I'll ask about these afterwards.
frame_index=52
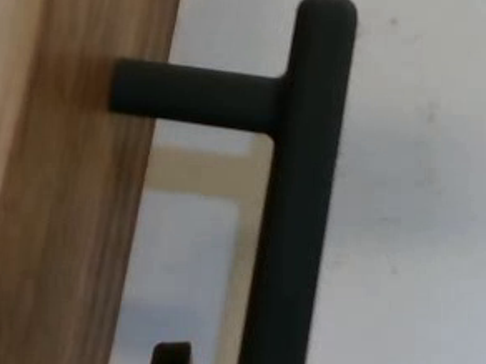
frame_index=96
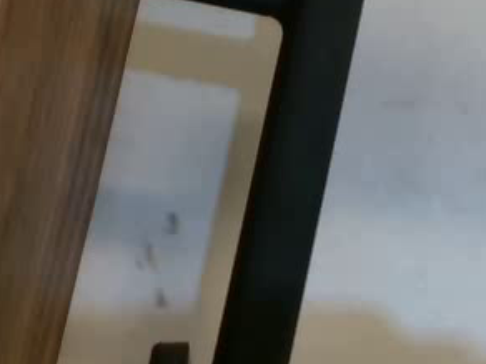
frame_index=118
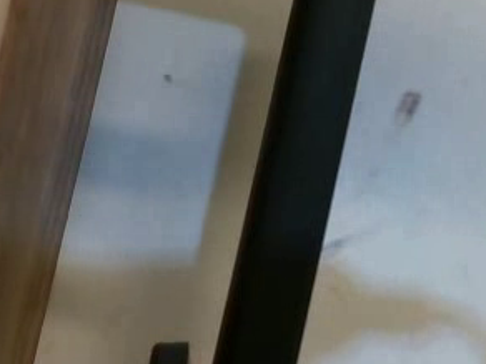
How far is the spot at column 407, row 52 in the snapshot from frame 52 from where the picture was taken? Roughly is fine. roughly 31 cm
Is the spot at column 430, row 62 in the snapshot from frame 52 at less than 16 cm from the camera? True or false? false
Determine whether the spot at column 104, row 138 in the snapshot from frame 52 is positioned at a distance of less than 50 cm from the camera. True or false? true
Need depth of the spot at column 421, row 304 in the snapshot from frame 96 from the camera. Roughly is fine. roughly 27 cm
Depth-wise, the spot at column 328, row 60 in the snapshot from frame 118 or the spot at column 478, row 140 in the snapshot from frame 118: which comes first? the spot at column 328, row 60 in the snapshot from frame 118
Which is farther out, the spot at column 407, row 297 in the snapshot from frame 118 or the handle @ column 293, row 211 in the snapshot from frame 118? the spot at column 407, row 297 in the snapshot from frame 118
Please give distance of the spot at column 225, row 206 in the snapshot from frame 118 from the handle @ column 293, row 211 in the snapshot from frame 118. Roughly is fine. roughly 10 cm
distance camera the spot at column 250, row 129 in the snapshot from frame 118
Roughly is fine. roughly 26 cm
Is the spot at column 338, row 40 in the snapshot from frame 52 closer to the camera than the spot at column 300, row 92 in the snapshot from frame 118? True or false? false
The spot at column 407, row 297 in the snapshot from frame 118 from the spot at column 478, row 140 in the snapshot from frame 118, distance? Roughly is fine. roughly 4 cm
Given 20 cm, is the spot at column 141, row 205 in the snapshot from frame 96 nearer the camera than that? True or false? false
